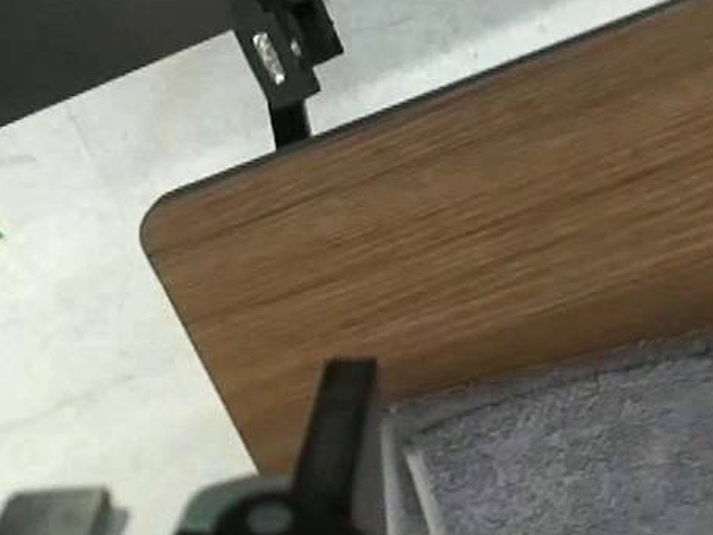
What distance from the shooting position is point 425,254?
1.613 ft

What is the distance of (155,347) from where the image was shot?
1254 millimetres

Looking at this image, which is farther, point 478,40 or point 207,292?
point 478,40

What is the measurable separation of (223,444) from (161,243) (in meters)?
0.810

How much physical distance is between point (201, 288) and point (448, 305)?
10.6 cm

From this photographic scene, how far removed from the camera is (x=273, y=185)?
0.488m

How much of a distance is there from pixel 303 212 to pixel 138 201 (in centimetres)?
74.4

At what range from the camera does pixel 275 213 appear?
0.492 metres

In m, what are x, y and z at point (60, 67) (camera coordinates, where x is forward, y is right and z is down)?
(0.472, -0.114, -0.078)

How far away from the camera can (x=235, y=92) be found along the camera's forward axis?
116.5 cm

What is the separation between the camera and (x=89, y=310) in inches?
49.06

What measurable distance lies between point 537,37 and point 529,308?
0.663 meters

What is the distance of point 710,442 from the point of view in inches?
19.73

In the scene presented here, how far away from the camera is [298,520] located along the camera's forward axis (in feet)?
0.379

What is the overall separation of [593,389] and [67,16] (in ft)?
0.863

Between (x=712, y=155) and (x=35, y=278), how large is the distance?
35.87 inches

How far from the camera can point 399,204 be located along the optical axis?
1.589 ft

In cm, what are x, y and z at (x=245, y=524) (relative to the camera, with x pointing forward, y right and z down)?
(11.4, -1.0, 2.5)

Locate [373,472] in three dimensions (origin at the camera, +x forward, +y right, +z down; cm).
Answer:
(13.7, 0.2, 2.4)

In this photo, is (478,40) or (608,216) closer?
(608,216)
